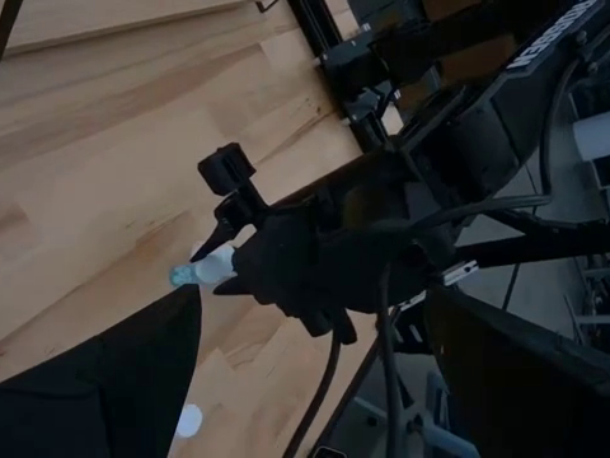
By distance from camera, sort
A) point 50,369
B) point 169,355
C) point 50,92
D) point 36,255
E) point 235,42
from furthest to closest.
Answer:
point 235,42, point 50,92, point 36,255, point 169,355, point 50,369

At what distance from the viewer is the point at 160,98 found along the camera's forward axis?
449 millimetres

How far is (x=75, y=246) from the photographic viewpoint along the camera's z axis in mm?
355

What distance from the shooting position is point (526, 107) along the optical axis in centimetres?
29.3

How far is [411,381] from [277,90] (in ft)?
6.27

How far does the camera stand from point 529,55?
11.80 inches

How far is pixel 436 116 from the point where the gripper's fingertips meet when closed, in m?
0.21

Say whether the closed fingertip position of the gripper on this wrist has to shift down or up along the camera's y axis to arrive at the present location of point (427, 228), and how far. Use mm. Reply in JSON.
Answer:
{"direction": "up", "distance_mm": 20}

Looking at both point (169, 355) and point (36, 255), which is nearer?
point (169, 355)

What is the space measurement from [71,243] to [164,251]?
0.299 feet

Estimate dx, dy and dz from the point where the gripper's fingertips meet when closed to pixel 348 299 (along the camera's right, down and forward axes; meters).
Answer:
(0.024, 0.025, 0.158)

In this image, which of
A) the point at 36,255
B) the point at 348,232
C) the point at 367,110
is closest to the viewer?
the point at 348,232

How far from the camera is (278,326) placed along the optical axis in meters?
0.52

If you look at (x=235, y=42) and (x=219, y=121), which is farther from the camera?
(x=235, y=42)

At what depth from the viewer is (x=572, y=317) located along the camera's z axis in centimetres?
480.8

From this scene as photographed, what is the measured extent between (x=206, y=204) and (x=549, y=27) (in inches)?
13.94

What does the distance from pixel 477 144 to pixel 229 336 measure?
1.058ft

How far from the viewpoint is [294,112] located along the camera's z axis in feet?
2.02

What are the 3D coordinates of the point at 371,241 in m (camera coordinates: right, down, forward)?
(0.039, 0.007, 0.245)

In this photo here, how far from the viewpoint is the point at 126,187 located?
40.1cm

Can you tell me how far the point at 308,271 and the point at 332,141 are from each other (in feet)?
1.41

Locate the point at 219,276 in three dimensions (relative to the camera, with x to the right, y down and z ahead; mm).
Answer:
(-83, 46, 389)

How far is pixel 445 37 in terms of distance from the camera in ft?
1.79

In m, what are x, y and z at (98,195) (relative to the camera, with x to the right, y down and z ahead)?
(-0.196, -0.032, 0.379)

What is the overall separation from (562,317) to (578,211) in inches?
59.86

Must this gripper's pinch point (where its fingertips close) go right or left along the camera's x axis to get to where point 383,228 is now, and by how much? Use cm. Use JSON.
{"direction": "right", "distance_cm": 4.1}

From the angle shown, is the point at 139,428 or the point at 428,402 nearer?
the point at 139,428
